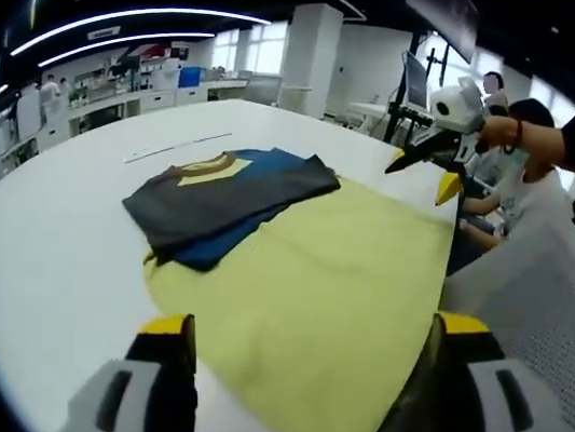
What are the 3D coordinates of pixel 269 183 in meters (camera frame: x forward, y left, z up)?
(0.360, 0.030, 0.052)

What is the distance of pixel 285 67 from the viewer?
392.4 cm

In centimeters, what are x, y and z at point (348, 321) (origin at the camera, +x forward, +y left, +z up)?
(18.0, -5.3, -9.3)

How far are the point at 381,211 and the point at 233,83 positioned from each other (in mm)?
3189

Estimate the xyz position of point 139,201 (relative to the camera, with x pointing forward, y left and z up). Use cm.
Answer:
(28.9, 22.3, 2.3)

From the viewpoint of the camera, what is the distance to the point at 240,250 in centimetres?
24.1

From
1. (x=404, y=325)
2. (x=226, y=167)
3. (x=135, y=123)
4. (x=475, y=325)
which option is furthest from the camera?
(x=135, y=123)

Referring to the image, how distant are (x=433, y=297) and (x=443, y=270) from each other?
5.8 centimetres

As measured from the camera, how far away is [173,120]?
71.5 cm

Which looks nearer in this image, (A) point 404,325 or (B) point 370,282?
(A) point 404,325

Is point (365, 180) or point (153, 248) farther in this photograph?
point (365, 180)

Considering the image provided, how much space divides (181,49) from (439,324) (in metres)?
5.82

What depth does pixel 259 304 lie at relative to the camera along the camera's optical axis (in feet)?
0.62

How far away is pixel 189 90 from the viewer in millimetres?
2048

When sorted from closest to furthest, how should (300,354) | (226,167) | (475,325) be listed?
(475,325) < (300,354) < (226,167)

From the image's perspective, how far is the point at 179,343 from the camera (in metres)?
0.08

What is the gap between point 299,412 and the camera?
114 millimetres

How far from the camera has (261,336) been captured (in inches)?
6.43

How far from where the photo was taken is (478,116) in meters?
0.22

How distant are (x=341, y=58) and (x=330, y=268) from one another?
17.569ft

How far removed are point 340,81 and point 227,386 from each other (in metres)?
5.38

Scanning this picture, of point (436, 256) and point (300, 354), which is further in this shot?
point (436, 256)

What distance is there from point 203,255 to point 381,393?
0.21m
